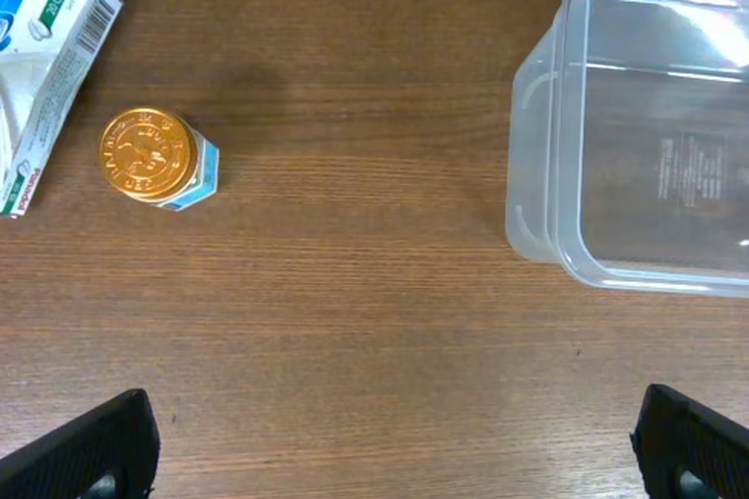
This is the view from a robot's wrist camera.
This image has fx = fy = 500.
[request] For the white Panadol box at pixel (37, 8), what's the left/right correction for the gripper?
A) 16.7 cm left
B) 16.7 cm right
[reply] A
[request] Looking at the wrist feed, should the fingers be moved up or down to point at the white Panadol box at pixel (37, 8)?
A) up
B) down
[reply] A
